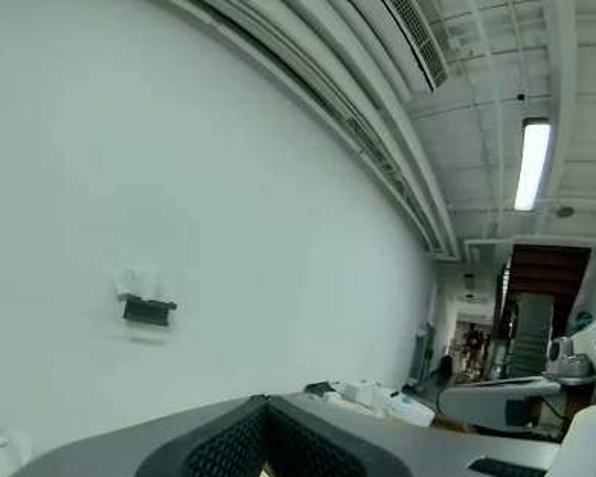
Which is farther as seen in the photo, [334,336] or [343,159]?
[343,159]

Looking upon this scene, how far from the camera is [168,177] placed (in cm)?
86.2

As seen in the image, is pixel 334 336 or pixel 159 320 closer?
pixel 159 320

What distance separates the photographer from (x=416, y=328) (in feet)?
11.326

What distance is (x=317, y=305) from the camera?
1.492 m

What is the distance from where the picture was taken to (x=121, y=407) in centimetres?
55.5

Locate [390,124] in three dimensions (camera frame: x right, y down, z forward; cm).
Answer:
(73.9, -91.8, 178.2)

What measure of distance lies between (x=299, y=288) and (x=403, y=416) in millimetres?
1859

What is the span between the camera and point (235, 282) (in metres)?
1.040

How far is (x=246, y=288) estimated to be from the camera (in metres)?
1.081

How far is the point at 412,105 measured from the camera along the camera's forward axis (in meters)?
1.879

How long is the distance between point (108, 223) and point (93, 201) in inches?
3.77

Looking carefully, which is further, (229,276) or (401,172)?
(401,172)

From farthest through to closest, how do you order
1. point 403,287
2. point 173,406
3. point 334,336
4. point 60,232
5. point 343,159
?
point 403,287
point 343,159
point 334,336
point 173,406
point 60,232

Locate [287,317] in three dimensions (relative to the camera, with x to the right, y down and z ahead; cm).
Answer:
(-5.5, 45.5, 126.9)

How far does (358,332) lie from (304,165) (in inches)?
57.03

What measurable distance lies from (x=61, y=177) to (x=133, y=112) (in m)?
0.391

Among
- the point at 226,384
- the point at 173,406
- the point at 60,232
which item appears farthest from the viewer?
the point at 226,384

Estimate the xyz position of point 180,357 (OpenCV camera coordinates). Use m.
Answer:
(-0.482, 0.481, 0.781)

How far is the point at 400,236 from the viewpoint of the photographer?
285.3cm

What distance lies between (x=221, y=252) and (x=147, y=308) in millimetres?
414

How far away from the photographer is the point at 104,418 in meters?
0.496

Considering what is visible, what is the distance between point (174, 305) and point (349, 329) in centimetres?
147.6
